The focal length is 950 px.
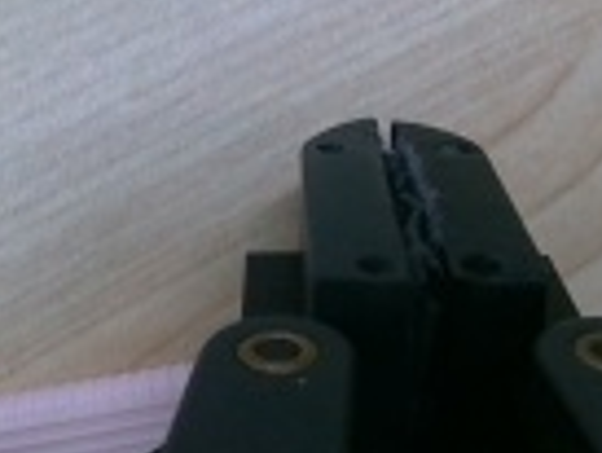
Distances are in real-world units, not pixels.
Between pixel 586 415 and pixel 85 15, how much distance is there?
0.235 feet

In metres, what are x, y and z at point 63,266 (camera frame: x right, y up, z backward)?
(-0.027, -0.004, -0.107)

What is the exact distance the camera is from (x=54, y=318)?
0.350 ft

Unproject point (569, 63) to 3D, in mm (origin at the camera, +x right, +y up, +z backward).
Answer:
(33, 20, -116)

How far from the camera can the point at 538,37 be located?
0.116m

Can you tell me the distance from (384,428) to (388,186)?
0.023 metres

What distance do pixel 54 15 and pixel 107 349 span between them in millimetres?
39

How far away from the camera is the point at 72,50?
108mm

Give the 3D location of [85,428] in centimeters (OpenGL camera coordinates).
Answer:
(-2.4, -2.2, -10.6)

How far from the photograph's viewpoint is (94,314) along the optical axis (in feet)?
0.352

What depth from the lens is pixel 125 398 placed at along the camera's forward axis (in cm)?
10.7

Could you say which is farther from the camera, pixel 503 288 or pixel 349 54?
pixel 349 54

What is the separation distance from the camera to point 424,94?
11.4 cm

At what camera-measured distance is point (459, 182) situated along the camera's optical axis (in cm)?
8.8

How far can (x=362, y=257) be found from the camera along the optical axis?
79 millimetres

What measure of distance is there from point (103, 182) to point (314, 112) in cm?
2.6

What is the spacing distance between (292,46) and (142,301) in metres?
0.034

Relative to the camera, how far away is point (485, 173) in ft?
0.293

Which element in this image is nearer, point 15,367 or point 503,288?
point 503,288
